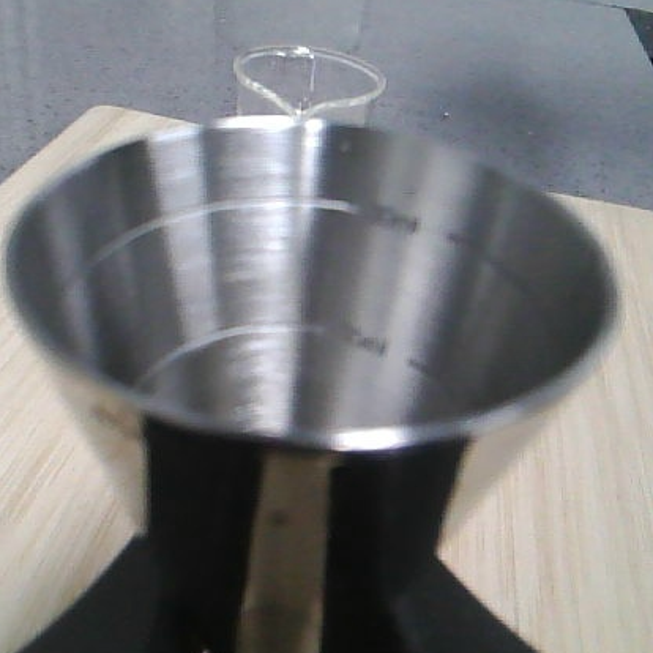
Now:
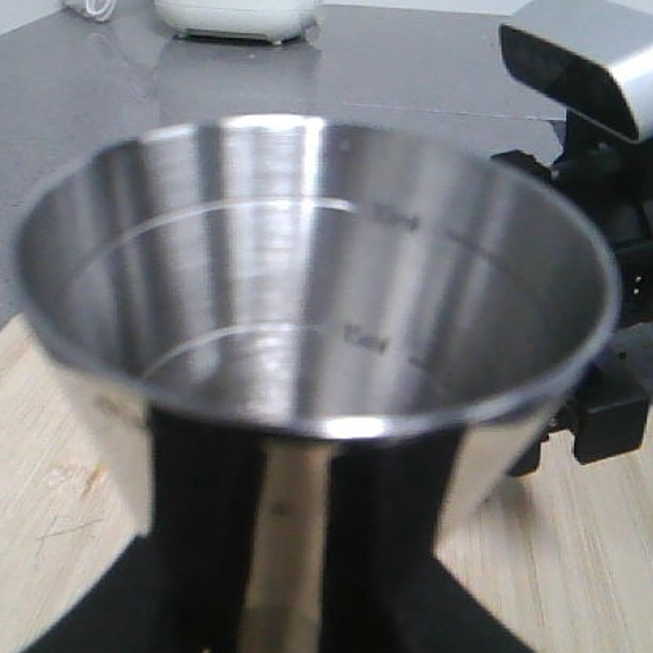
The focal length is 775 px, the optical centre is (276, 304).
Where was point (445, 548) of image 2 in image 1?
hidden
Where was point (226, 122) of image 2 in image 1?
moved
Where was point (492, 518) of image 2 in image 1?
hidden
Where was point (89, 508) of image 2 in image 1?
hidden
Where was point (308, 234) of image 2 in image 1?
moved
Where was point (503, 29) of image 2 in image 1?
out of view
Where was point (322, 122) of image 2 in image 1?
moved
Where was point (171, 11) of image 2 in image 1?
out of view
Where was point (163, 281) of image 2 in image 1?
moved
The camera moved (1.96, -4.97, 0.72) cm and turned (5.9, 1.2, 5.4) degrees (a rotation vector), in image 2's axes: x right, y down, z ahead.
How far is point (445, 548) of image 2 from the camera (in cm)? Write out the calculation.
Same point in image 1: hidden, so can't triangulate
Estimated depth ≈ 24.9 cm
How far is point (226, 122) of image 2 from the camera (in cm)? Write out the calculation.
Same point in image 1: it moved, so can't triangulate
Estimated depth ≈ 8.9 cm
